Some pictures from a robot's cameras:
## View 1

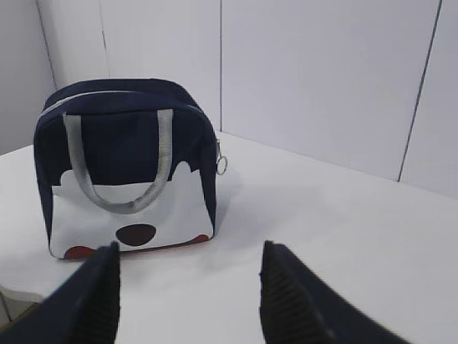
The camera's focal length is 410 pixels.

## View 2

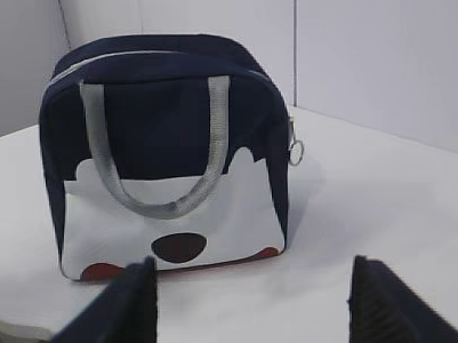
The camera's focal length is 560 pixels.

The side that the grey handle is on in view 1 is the left.
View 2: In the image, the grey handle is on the left.
